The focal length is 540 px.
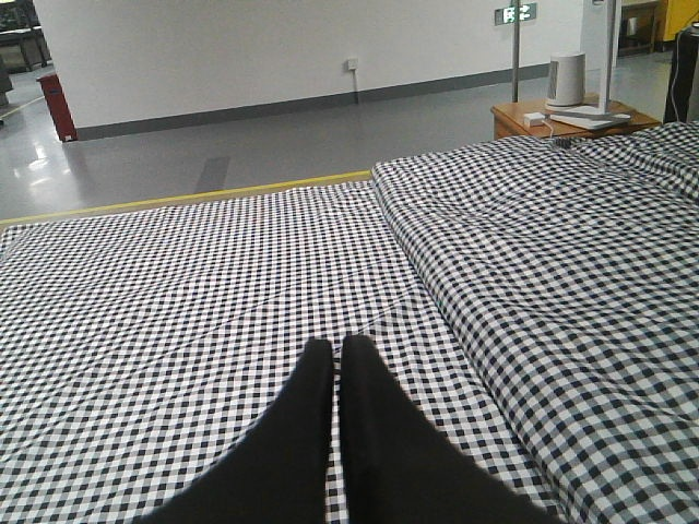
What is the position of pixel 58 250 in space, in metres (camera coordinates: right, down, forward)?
(-0.707, 0.025, 1.389)

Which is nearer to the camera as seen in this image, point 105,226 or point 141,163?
point 105,226

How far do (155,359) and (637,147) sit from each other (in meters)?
1.244

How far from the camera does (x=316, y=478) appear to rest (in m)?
0.068

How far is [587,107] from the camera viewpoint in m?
1.854

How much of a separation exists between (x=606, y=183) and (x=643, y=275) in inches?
14.05

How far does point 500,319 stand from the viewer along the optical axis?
0.758m

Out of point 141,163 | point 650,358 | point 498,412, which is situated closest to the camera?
point 650,358

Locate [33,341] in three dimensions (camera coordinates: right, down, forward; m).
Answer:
(-0.558, 0.186, 1.008)

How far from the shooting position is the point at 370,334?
88.5 centimetres

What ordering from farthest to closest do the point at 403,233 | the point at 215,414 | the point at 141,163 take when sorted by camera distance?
the point at 141,163 → the point at 403,233 → the point at 215,414

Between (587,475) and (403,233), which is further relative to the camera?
(403,233)

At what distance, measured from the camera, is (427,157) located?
1436 millimetres

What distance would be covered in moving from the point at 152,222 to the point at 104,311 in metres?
0.458

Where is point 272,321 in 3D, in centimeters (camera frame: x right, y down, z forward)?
(-11.3, 14.4, 96.0)

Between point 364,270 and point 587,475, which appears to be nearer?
point 587,475

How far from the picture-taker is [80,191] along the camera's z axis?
352.0 centimetres

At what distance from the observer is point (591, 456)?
0.541m

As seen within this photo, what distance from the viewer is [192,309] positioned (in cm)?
103.4

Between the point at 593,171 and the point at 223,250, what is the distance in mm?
834

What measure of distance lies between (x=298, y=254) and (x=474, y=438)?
0.606 m

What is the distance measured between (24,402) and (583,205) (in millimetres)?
1012

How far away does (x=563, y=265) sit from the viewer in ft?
2.794
